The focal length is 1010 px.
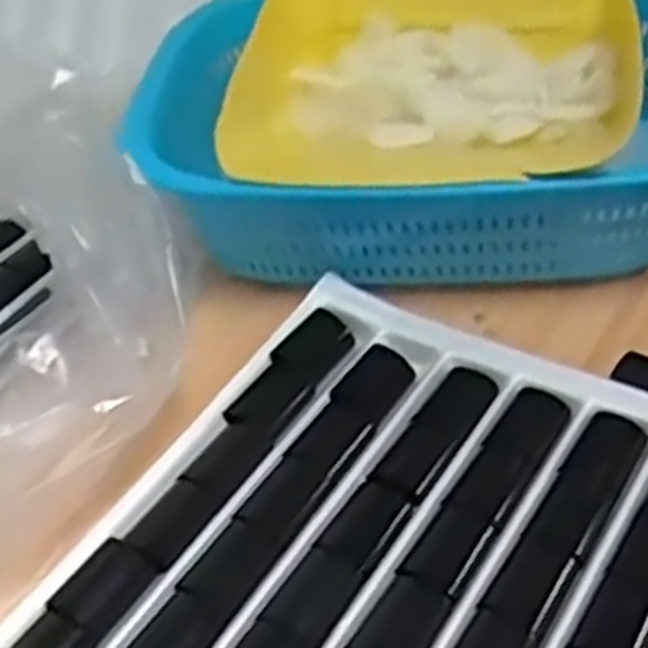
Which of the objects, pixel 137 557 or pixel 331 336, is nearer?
pixel 137 557

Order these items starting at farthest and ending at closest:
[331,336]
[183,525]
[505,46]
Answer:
[505,46], [331,336], [183,525]

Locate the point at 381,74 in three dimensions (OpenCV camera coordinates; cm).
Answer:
(4.2, -18.2, 74.4)

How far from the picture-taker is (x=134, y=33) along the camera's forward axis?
2.939ft

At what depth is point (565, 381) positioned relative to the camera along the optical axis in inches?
22.29

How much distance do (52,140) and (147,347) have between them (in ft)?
0.423

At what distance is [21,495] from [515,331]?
0.307 metres

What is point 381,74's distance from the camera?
0.744 meters

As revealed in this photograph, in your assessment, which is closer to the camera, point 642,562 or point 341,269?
point 642,562

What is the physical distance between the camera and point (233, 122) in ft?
2.476

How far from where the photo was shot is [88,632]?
488mm

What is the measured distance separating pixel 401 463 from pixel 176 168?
228mm

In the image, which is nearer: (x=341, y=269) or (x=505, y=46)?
(x=341, y=269)

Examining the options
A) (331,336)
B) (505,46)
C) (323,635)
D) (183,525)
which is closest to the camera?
(323,635)

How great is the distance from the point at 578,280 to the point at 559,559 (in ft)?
0.722

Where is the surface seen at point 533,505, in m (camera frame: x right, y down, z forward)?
(0.108, 0.093, 0.513)

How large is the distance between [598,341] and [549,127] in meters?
0.157

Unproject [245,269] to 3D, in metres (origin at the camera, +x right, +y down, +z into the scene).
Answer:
(-0.051, -0.036, 0.671)

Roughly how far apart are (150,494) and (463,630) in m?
0.188

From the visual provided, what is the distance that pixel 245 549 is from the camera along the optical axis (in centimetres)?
50.9

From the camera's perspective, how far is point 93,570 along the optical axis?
1.686 feet

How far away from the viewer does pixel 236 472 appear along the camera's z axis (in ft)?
1.801

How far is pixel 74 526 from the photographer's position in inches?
21.45
